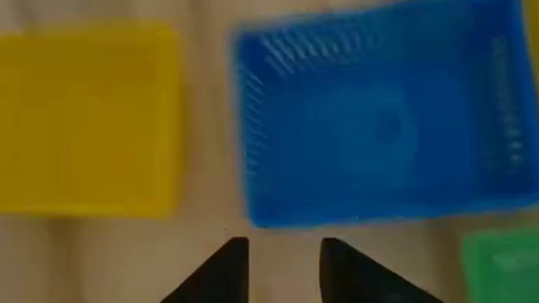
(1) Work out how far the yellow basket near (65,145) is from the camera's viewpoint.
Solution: 315 mm
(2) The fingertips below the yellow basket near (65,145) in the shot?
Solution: yes
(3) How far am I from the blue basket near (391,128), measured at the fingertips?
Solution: 197 mm
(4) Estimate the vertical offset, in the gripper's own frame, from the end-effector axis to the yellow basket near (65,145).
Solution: 27 mm down
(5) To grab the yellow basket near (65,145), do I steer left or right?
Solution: left
